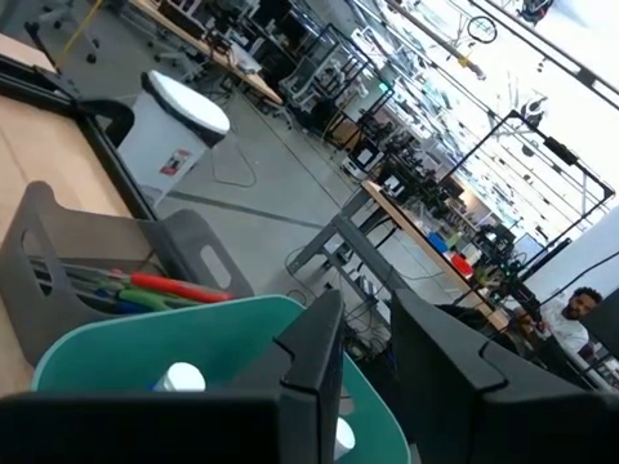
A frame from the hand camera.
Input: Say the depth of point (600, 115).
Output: The photo places point (600, 115) at a depth of 374cm.
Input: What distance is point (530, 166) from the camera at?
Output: The camera sees point (530, 166) at a depth of 354cm.
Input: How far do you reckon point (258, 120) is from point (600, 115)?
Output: Straight-line distance, point (258, 120) to point (600, 115): 370cm.
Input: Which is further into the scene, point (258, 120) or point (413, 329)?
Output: When point (258, 120) and point (413, 329) are compared by camera distance, the farther is point (258, 120).
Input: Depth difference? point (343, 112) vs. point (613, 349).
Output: The range offset of point (343, 112) beyond point (613, 349) is 292cm.
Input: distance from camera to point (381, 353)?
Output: Point (381, 353) appears at a camera distance of 238cm.
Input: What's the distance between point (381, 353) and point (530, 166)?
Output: The distance from point (381, 353) to point (530, 166) is 230cm.
